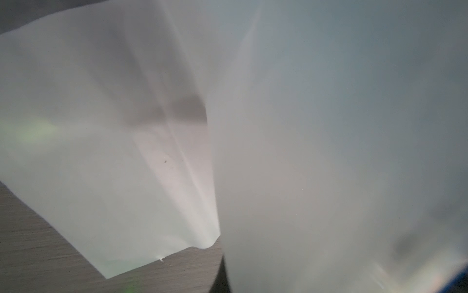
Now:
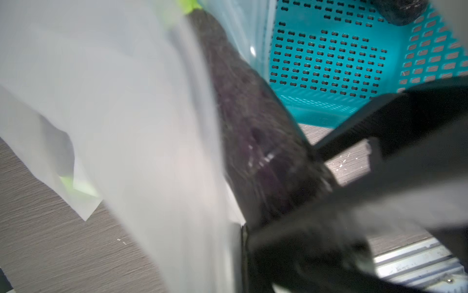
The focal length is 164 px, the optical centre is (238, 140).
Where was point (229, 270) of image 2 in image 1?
moved
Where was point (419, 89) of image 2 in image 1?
moved
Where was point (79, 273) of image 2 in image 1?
out of view
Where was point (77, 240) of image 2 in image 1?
out of view
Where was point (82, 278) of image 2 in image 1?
out of view
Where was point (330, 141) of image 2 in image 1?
moved
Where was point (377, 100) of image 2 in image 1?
moved
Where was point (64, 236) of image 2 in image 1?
out of view
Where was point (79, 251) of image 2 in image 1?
out of view
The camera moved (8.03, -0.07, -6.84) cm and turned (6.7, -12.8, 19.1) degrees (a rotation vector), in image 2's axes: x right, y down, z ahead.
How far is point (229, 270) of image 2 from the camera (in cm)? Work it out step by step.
Same point in image 1: it moved, so can't triangulate
Depth by eye ≈ 6.4 cm
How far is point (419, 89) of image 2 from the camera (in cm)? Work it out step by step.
Same point in image 1: it moved, so can't triangulate
Depth by eye ≈ 7.2 cm
